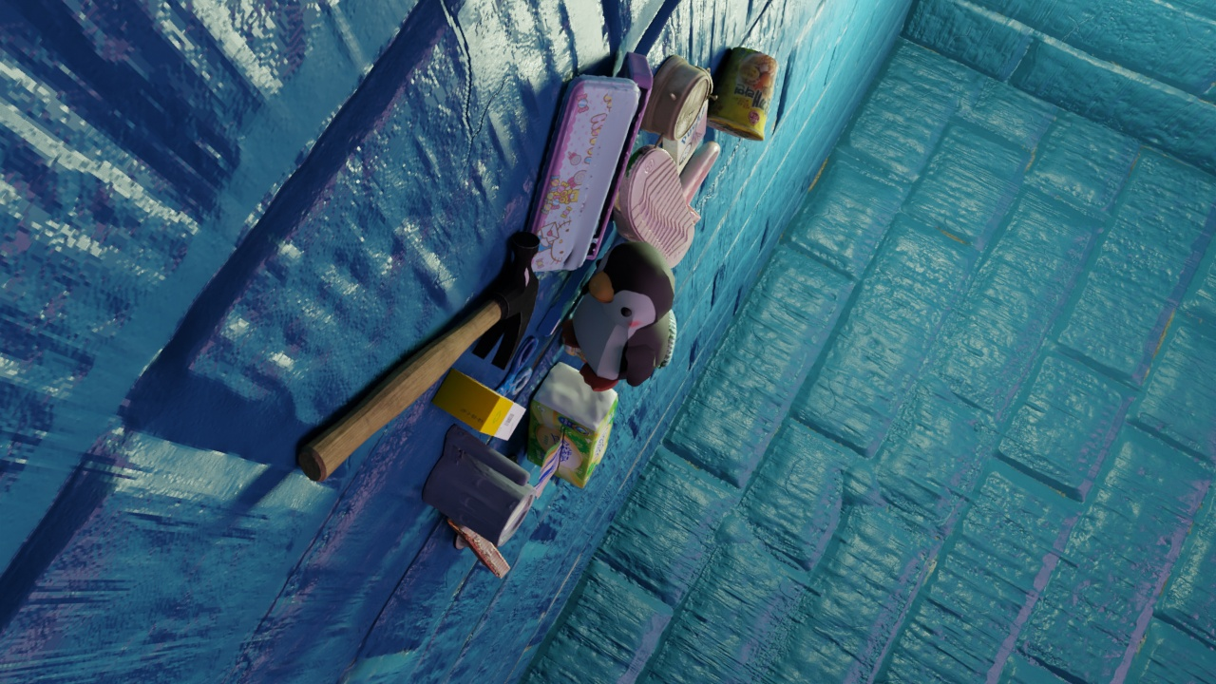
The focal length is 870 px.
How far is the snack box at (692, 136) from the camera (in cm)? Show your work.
Edge pixels: (701, 80), (680, 171)
True size ≈ 12.2 cm
Size in pixels = sqrt((701 - 680)^2 + (171 - 80)^2) = 93 px
Depth = focal length * true size / size in pixels = 870 * 12.2 / 93 = 114.1 cm
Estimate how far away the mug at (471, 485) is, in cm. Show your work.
Edge pixels: (436, 461), (523, 519)
True size ≈ 11.8 cm
Size in pixels = sqrt((523 - 436)^2 + (519 - 461)^2) = 105 px
Depth = focal length * true size / size in pixels = 870 * 11.8 / 105 = 97.8 cm
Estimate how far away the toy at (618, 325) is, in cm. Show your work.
Edge pixels: (631, 241), (632, 386)
True size ≈ 17.9 cm
Size in pixels = sqrt((632 - 631)^2 + (386 - 241)^2) = 145 px
Depth = focal length * true size / size in pixels = 870 * 17.9 / 145 = 107.4 cm
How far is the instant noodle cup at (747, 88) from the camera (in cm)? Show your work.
Edge pixels: (751, 49), (734, 135)
True size ≈ 12.4 cm
Size in pixels = sqrt((751 - 734)^2 + (135 - 49)^2) = 88 px
Depth = focal length * true size / size in pixels = 870 * 12.4 / 88 = 122.6 cm
